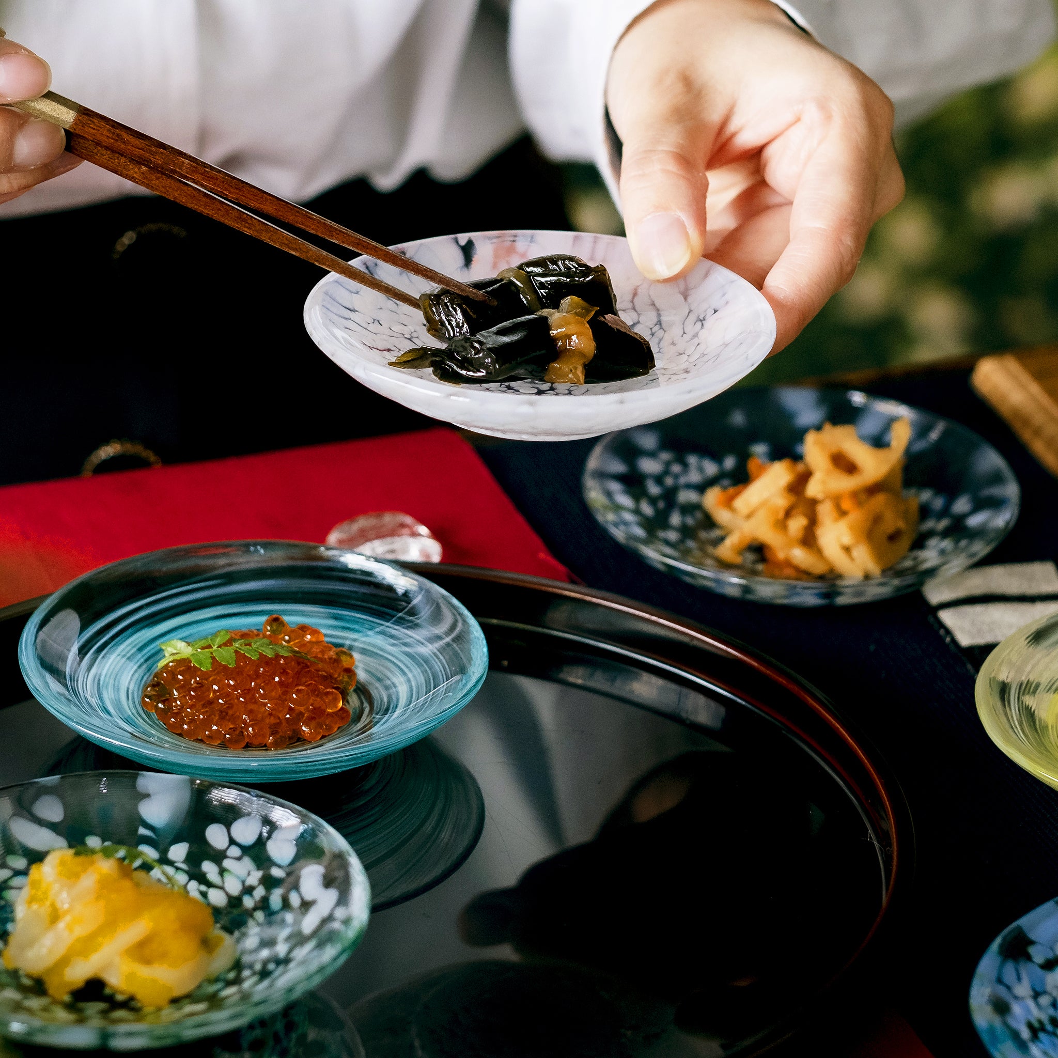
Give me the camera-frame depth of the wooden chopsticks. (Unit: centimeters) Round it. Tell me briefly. Roughly 42 centimetres from the viewpoint.
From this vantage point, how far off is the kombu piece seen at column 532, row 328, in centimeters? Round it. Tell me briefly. Roughly 45 centimetres.
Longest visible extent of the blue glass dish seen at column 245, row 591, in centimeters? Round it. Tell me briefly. Looks like 11 centimetres.
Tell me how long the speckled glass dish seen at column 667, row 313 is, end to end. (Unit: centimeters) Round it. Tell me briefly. Best guess, 12 centimetres.
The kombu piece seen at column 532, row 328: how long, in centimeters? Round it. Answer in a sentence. That's around 6 centimetres.
